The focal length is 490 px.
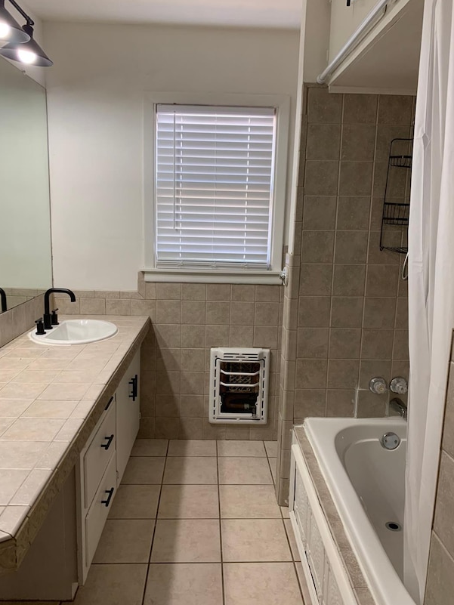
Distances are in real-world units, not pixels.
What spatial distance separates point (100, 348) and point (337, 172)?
143 centimetres

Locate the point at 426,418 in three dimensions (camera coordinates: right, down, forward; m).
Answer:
(0.49, 0.29, 1.22)

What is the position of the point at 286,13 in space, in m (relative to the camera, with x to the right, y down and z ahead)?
(0.32, -1.55, 2.63)

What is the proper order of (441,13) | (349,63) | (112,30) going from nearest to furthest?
(441,13)
(349,63)
(112,30)

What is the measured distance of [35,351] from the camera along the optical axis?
7.80ft

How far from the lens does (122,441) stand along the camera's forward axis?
2.62 m

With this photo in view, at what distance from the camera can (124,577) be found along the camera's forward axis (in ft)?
6.79

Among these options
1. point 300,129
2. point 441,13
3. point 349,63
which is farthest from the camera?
point 300,129

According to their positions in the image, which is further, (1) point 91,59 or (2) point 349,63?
(1) point 91,59

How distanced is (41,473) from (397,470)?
1.73 m

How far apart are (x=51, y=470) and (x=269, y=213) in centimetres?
216

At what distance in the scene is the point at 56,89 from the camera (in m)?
2.91

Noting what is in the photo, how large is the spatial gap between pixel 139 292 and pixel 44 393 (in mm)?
1370

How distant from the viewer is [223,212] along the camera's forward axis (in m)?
3.08

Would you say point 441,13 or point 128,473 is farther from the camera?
point 128,473

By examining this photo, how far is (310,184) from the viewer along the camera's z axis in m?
2.31

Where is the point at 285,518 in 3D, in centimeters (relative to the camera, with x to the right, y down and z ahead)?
(30, 111, 252)

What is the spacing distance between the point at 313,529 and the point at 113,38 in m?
2.79

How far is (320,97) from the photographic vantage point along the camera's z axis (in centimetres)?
225

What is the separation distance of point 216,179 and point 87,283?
1.05m

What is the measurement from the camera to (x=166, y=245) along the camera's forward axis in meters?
3.11

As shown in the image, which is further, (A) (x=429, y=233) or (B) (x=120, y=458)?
(B) (x=120, y=458)

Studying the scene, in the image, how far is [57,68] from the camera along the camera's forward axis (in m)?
2.89
